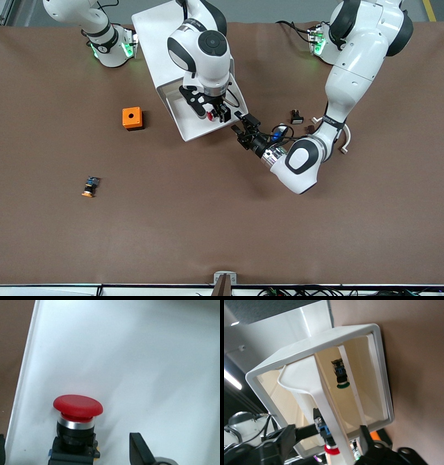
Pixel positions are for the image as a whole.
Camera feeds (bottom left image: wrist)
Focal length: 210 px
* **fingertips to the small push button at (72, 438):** 0.5in
